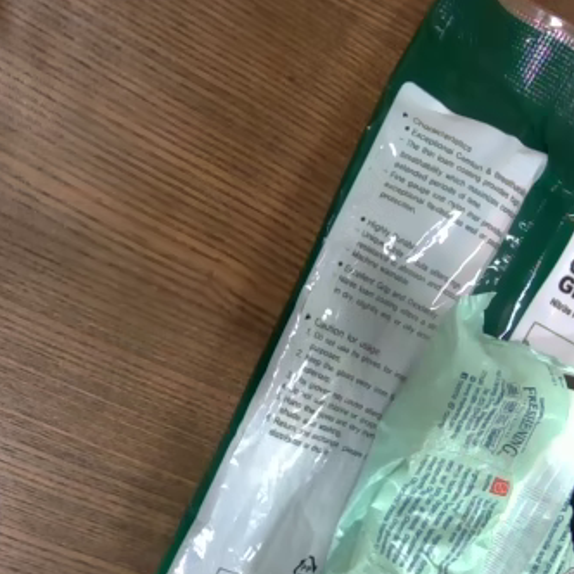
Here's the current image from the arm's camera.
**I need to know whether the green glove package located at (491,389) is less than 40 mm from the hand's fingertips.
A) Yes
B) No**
B)

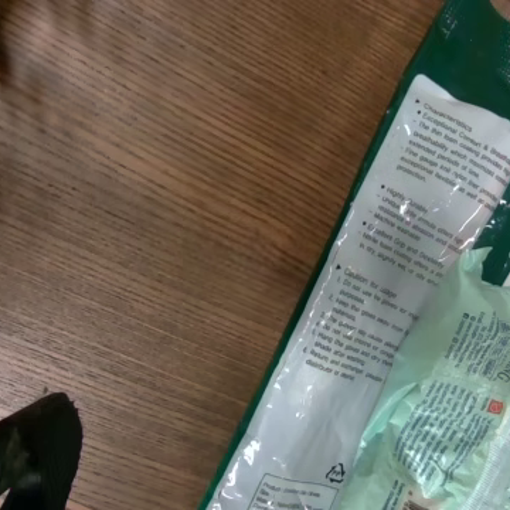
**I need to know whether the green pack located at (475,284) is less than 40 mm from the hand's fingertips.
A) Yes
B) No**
B)

